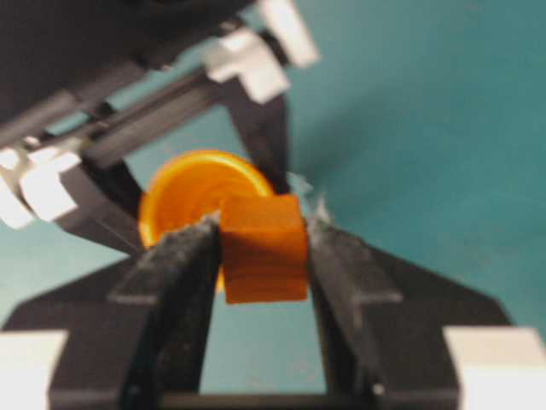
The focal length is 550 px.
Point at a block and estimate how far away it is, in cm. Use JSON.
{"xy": [262, 248], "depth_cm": 14.1}
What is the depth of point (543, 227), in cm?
32.3
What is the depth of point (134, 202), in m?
0.256
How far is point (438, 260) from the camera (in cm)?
32.9
